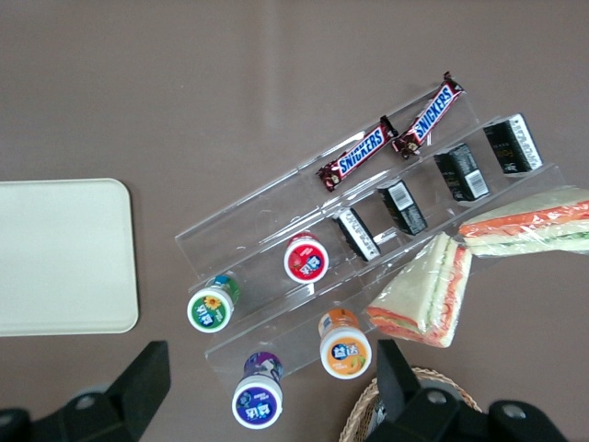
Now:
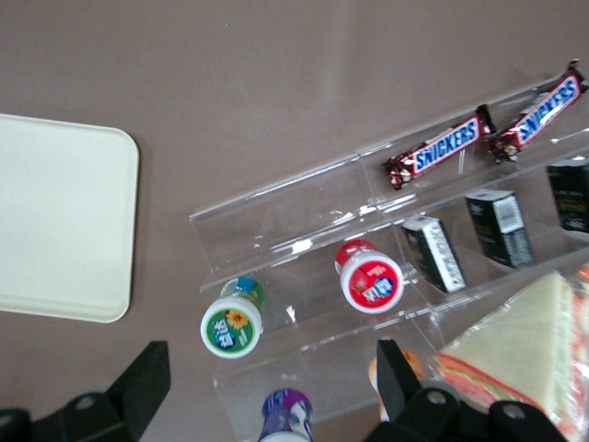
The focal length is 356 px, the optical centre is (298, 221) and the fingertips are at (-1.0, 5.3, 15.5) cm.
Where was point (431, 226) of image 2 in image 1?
[345, 213]
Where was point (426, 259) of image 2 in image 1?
[348, 238]
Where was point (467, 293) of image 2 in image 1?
[382, 259]
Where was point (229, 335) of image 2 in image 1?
[209, 315]
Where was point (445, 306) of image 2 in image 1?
[368, 271]
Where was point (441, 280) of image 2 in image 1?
[361, 252]
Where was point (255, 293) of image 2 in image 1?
[228, 285]
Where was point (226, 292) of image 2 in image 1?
[206, 286]
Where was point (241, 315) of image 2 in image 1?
[214, 299]
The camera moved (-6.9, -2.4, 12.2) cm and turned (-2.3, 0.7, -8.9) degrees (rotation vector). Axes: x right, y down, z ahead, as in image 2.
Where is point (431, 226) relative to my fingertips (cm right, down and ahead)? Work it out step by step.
Match in image 1: (345, 213)
Lens distortion: small
Without the rotation = (345, 213) rotated by (2.3, -0.7, 8.9) degrees = (342, 206)
Disparity in x = 342 − 431 = -89 px
Pixels from centre = 342 − 298 = 44 px
Depth = (focal length × move right − pixels from centre × move ahead) ÷ disparity = (356 × (-6.9) − 44 × 12.2) ÷ (-89) = (-2456.4 − 536.8) ÷ (-89) = -2993.2 ÷ (-89) = 33.6 cm
Right of the camera = (x − centre x) × depth ÷ focal length = (431 − 298) × 33.6 ÷ 356 = 12.6 cm
Down from the camera = (y − centre y) × depth ÷ focal length = (226 − 221) × 33.6 ÷ 356 = 0.5 cm
Offset = (right, down, depth) − fingertips = (12.6, 0.5, 33.6) − (-1.0, 5.3, 15.5) = (13.6, -4.8, 18.1) cm
Would the fingertips close on that exact spot? no
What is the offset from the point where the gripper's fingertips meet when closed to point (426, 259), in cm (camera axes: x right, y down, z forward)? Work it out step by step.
Match in image 1: (348, 238)
Lens distortion: small
Without the rotation = (348, 238) rotated by (2.3, -0.7, 8.9) degrees = (341, 231)
Disparity in x = 341 − 426 = -85 px
Pixels from centre = 341 − 298 = 43 px
Depth = (focal length × move right − pixels from centre × move ahead) ÷ disparity = (356 × (-6.9) − 43 × 12.2) ÷ (-85) = (-2456.4 − 524.6) ÷ (-85) = -2981 ÷ (-85) = 35.1 cm
Right of the camera = (x − centre x) × depth ÷ focal length = (426 − 298) × 35.1 ÷ 356 = 12.6 cm
Down from the camera = (y − centre y) × depth ÷ focal length = (259 − 221) × 35.1 ÷ 356 = 3.7 cm
Offset = (right, down, depth) − fingertips = (12.6, 3.7, 35.1) − (-1.0, 5.3, 15.5) = (13.6, -1.6, 19.6) cm
Would the fingertips close on that exact spot? no
